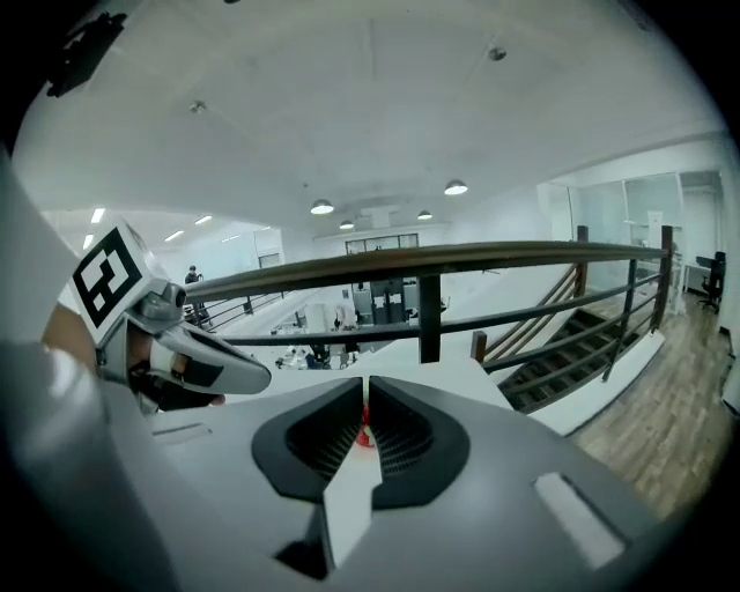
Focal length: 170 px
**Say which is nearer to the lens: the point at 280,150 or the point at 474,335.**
The point at 474,335.

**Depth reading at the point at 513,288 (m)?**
Approx. 1.98 m.

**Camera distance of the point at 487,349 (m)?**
Approx. 2.10 m.

